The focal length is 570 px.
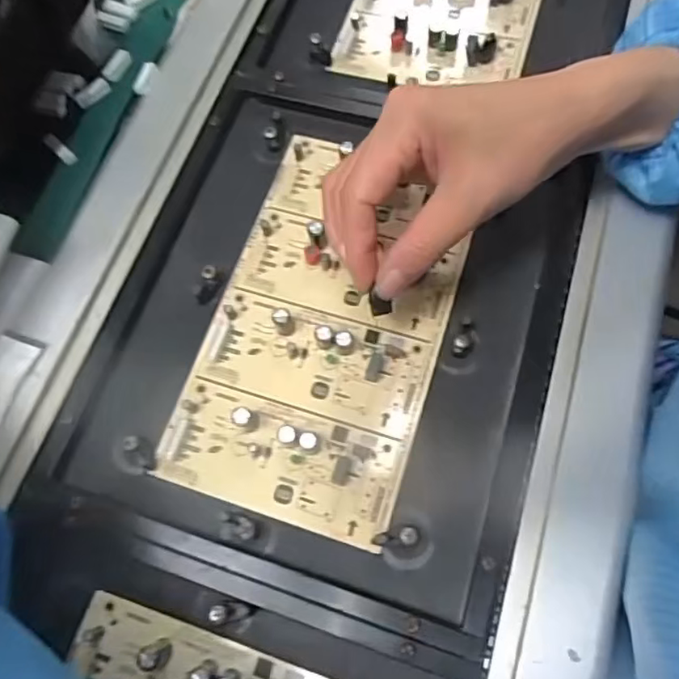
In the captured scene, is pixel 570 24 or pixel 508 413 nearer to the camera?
pixel 508 413

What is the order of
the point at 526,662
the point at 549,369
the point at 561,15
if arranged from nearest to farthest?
the point at 526,662
the point at 549,369
the point at 561,15

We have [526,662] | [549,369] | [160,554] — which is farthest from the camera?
[549,369]

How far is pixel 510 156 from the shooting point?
24.5 centimetres

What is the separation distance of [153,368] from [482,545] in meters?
0.198

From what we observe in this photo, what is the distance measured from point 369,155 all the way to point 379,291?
0.063 metres

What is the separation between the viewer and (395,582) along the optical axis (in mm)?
275

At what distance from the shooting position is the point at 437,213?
0.832 feet

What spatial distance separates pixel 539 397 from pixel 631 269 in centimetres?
9.2

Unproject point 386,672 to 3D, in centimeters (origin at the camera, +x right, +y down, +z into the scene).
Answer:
(2.1, 14.9, 25.8)

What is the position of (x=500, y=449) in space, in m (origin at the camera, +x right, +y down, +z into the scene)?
(0.083, 0.057, 0.297)

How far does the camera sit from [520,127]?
0.798 ft

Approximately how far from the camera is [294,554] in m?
0.282

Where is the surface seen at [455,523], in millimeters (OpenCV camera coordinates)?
(58, 91, 285)

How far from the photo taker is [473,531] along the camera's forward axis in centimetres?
28.3

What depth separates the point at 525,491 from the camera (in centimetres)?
29.0

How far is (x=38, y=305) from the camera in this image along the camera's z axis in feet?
1.071

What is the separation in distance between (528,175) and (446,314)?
0.314ft

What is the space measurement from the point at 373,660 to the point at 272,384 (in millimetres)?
142

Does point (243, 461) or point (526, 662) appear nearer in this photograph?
point (526, 662)

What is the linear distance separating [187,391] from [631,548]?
23.5 centimetres

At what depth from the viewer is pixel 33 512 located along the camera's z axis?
0.932ft

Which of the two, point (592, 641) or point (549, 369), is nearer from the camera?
point (592, 641)
